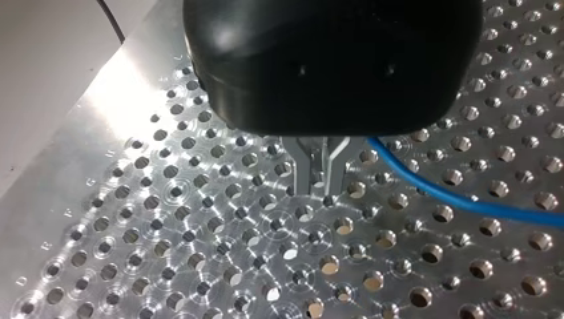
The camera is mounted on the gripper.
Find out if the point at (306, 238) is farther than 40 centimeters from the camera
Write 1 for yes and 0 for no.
0
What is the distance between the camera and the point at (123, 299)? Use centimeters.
19.4 centimeters.
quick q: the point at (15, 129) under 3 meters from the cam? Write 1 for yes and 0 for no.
1
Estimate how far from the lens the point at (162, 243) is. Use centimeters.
Looks like 20.5 centimeters.
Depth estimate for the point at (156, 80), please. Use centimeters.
It's about 26.6 centimeters away.
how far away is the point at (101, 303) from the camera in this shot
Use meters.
That's 0.194 meters.
